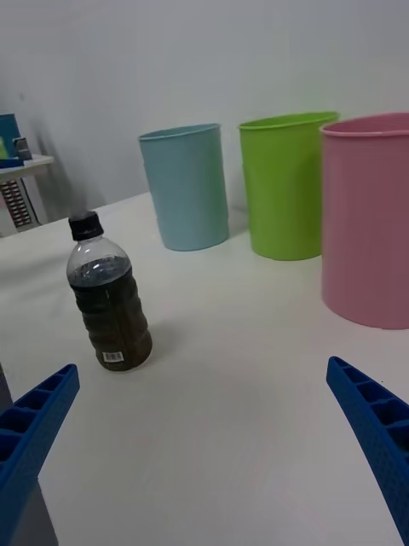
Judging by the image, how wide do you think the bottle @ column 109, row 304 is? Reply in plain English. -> Looks like 6.6 cm.
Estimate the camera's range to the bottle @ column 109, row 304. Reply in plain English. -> Somewhere near 35.0 cm.
